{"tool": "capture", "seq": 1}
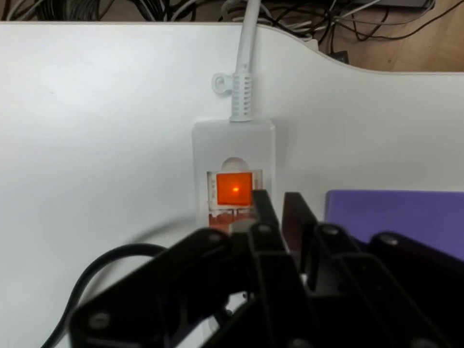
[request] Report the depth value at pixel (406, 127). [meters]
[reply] 0.246 meters
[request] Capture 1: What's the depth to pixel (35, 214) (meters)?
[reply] 0.248 meters
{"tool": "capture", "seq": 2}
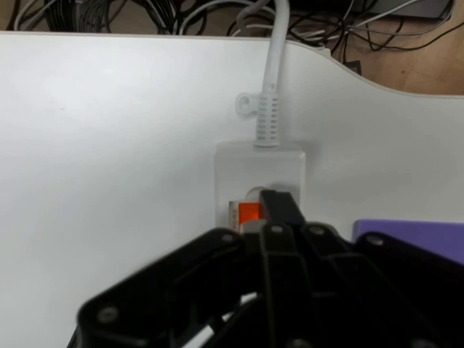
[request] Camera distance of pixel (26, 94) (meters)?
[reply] 0.212 meters
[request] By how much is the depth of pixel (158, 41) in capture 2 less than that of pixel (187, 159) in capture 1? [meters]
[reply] 0.038 meters
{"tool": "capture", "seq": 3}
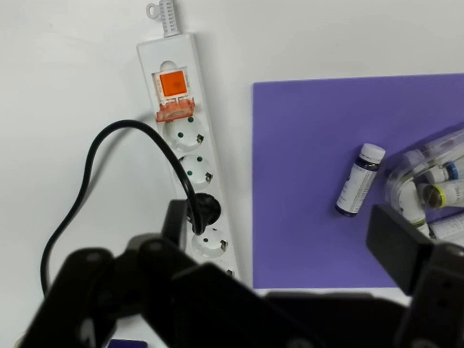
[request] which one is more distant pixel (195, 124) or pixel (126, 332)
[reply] Pixel (126, 332)
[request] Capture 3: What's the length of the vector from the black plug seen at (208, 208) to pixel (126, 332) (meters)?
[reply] 0.246 meters
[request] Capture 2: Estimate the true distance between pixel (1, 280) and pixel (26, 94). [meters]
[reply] 0.131 meters
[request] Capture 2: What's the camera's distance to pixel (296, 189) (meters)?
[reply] 0.191 meters
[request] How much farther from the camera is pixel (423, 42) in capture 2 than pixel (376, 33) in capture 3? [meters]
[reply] 0.573 meters
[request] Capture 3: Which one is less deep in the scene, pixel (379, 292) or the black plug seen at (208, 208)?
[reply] The black plug seen at (208, 208)
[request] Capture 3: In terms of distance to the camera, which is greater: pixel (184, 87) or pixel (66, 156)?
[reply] Pixel (66, 156)
